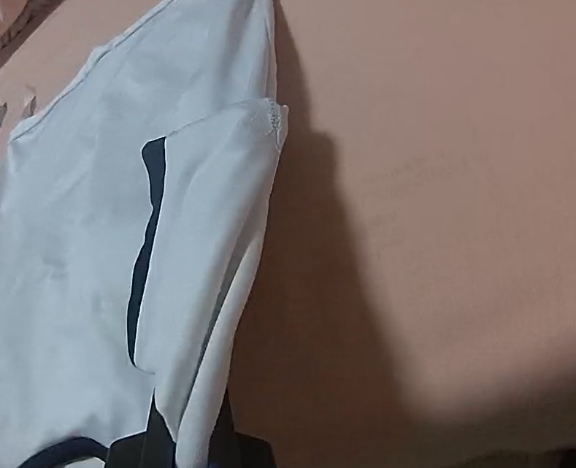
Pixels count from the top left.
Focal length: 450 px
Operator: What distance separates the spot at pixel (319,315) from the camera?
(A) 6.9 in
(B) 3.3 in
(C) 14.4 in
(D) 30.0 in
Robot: (A)
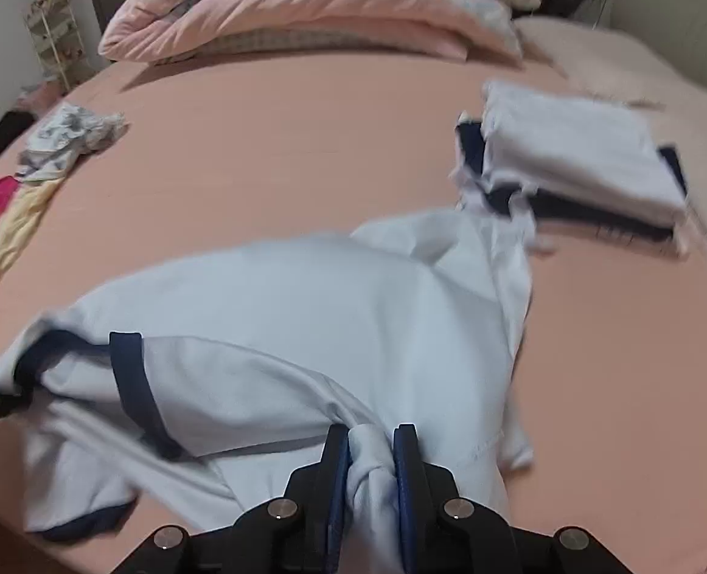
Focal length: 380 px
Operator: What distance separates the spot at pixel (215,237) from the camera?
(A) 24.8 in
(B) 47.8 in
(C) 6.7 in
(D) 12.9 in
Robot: (D)
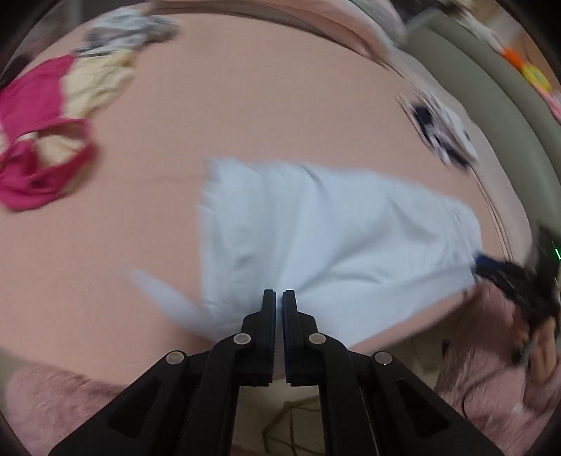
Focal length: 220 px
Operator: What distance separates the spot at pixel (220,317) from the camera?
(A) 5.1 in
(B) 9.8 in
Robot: (A)
